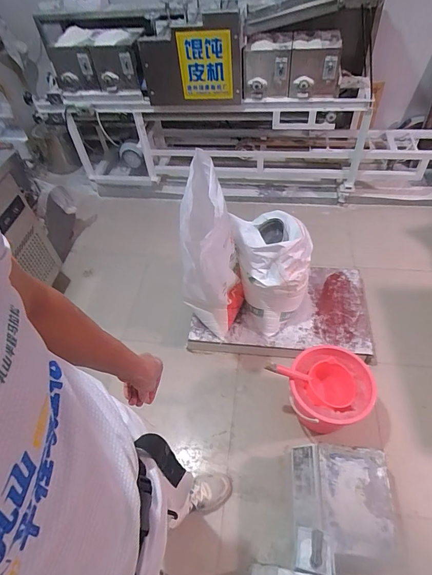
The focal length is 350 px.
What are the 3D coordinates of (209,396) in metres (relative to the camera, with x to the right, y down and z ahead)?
(-0.032, 0.506, 1.635)

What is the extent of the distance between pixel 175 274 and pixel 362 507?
1.50 meters

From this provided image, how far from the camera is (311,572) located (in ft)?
2.61

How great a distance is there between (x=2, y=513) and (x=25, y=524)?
3.5 cm

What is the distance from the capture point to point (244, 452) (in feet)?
4.83

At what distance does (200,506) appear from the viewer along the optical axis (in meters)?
1.31

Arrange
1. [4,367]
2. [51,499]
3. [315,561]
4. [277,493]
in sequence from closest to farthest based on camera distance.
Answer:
[4,367] < [51,499] < [315,561] < [277,493]

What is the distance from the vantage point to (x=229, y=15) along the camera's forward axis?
1617 mm

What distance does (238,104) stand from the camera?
79.38 inches

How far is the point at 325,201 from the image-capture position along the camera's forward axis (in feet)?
8.46

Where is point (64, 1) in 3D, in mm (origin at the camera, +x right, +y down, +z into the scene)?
(-878, -1661, 2046)

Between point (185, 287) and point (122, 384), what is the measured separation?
908 millimetres

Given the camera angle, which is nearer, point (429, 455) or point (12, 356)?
point (12, 356)

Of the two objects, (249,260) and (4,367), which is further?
(249,260)

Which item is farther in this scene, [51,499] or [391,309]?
[391,309]

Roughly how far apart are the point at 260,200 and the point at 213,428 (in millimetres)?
1645

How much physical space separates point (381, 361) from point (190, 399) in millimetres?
949

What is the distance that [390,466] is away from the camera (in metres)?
1.41

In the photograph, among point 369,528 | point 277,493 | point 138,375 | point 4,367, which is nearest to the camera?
point 4,367

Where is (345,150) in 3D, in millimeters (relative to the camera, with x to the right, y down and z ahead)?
(846, -893, 2301)

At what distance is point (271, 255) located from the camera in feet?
4.84

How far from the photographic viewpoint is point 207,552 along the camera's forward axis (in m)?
1.27

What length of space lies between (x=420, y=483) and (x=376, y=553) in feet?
1.37
